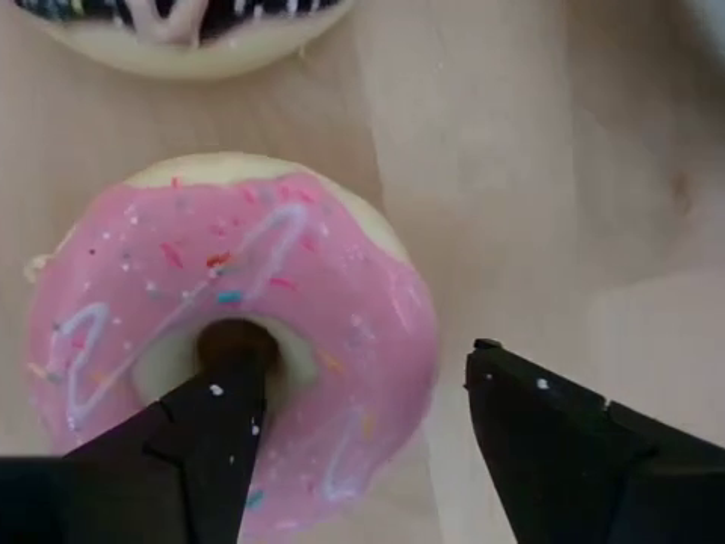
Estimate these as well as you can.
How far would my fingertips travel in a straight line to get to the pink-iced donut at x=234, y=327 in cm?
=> ~3 cm
